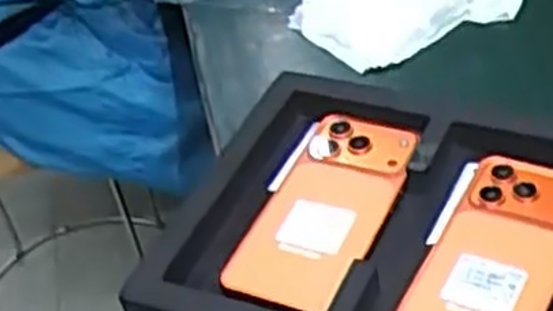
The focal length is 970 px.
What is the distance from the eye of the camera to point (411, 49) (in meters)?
0.741

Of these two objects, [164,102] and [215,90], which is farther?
[164,102]

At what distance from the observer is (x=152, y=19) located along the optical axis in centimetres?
111.0

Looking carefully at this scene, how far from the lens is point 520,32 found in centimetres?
76.6

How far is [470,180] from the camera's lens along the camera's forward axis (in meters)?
0.606

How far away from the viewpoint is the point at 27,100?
1089mm

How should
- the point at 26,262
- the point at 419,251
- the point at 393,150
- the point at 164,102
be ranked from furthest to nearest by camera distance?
the point at 26,262
the point at 164,102
the point at 393,150
the point at 419,251

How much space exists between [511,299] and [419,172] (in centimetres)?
11.0

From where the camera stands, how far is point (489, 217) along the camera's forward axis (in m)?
0.583

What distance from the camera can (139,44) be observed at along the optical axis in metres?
1.084

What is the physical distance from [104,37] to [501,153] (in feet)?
1.932

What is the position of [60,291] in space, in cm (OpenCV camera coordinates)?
(-34.4, 21.7, 155.3)

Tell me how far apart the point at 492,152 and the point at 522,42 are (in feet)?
0.582

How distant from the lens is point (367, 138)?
2.118 ft

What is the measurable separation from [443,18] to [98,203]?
3.331 ft

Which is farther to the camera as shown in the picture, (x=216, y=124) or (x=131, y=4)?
(x=131, y=4)

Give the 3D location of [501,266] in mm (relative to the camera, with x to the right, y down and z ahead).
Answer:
(129, 64, 549)

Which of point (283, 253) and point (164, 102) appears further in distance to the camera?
point (164, 102)

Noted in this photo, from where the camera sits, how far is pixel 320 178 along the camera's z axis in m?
0.631

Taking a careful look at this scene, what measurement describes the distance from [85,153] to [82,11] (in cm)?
16.7

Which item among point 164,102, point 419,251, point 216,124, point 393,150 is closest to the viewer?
point 419,251

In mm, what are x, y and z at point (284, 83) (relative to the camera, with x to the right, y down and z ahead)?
(6, -51, 695)

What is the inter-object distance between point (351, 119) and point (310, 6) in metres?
0.167
